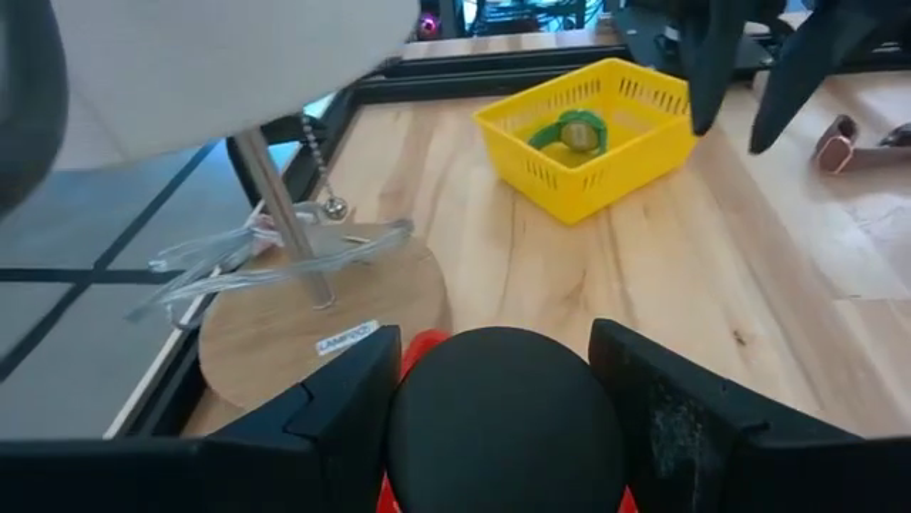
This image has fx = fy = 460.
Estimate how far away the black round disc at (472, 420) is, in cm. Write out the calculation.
True size ≈ 4.1 cm
Edge pixels: (390, 420), (615, 420)
Apparent size = 615 - 390 = 225 px
Distance = focal length × true size / apparent size = 460 × 4.1 / 225 = 8.4 cm
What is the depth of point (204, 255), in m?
0.272
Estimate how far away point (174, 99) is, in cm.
10.5
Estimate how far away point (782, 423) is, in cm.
6.1
